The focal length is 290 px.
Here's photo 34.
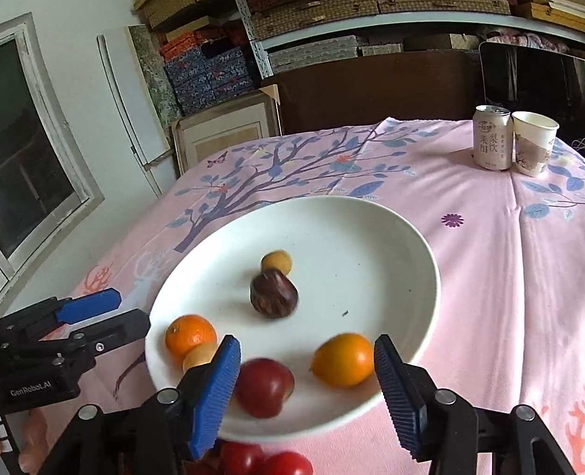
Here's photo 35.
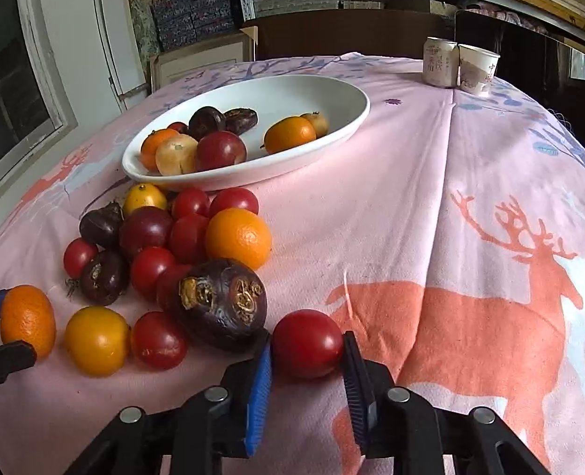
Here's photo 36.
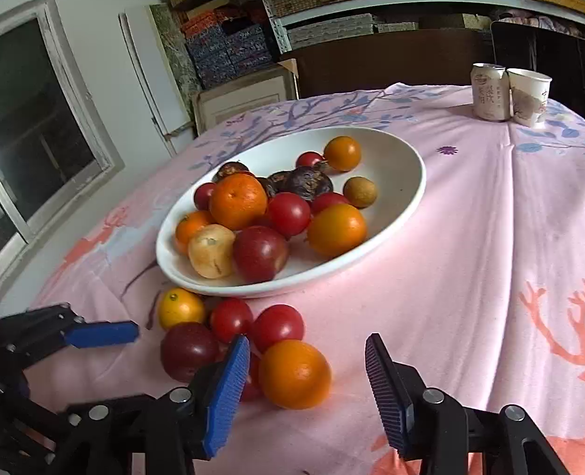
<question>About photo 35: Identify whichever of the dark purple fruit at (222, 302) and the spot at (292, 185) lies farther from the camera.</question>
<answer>The spot at (292, 185).</answer>
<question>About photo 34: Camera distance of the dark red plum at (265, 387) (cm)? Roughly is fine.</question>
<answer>15 cm.</answer>
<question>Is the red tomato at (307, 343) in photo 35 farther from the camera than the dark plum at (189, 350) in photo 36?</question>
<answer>No.</answer>
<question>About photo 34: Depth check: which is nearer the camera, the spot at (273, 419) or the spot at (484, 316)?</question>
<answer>The spot at (273, 419).</answer>
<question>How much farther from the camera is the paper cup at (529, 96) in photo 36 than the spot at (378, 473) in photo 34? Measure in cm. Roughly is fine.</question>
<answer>15 cm.</answer>
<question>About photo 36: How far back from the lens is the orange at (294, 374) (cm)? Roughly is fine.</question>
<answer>12 cm.</answer>
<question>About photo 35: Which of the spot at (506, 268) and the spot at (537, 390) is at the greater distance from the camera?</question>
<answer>The spot at (506, 268).</answer>
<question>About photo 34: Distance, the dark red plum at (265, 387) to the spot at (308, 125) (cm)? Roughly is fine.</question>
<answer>123 cm.</answer>
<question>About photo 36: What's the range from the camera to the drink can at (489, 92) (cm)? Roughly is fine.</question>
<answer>32 cm.</answer>
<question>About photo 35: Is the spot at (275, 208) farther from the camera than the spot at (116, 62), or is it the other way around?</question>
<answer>The spot at (116, 62).</answer>
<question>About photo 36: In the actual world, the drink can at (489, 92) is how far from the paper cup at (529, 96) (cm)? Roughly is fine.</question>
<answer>6 cm.</answer>
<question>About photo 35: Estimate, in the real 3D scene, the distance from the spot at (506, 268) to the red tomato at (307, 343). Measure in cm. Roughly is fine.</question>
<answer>13 cm.</answer>
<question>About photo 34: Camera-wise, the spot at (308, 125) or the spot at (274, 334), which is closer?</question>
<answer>The spot at (274, 334).</answer>
